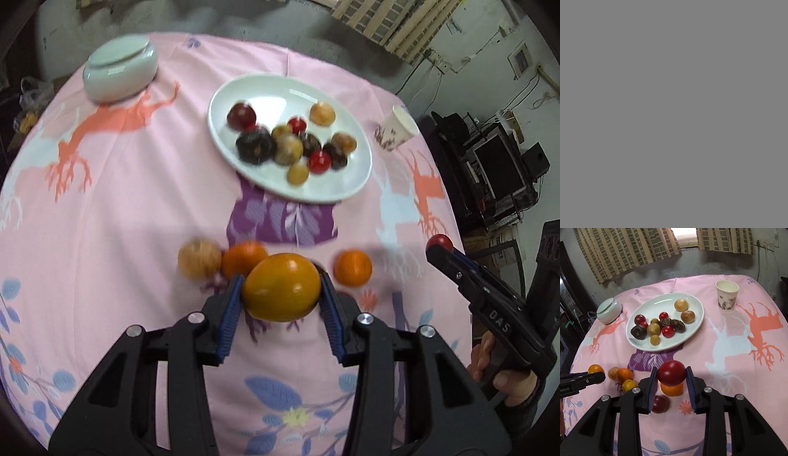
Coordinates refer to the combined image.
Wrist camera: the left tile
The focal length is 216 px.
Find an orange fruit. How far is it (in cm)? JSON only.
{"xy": [282, 286], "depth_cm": 9.7}
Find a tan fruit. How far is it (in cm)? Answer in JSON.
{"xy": [200, 259], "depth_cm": 17.4}
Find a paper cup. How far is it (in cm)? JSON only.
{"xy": [399, 128], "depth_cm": 31.7}
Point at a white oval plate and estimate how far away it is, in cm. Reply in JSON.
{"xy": [336, 186], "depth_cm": 28.9}
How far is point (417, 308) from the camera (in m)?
0.278
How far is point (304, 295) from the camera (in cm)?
9.8
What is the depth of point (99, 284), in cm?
15.4
